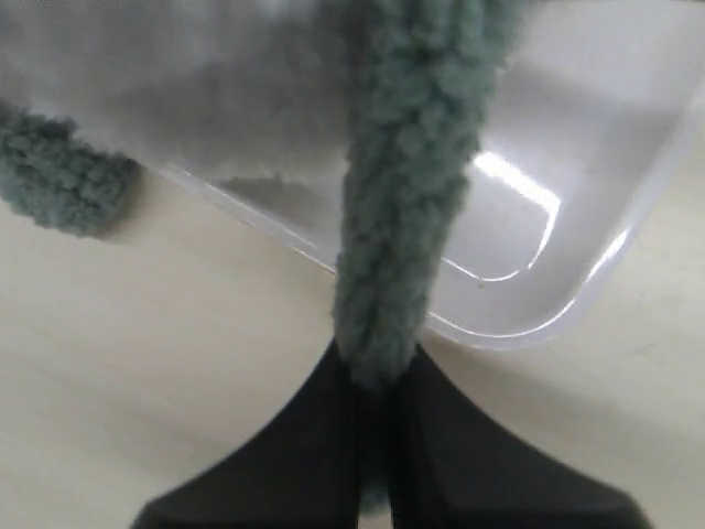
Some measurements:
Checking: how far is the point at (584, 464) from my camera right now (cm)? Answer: ~17.2 cm
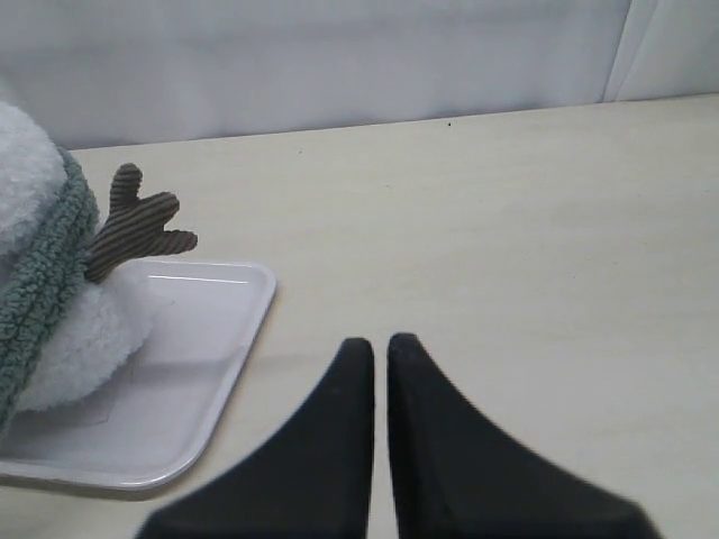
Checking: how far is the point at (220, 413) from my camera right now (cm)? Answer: ~33.7 cm
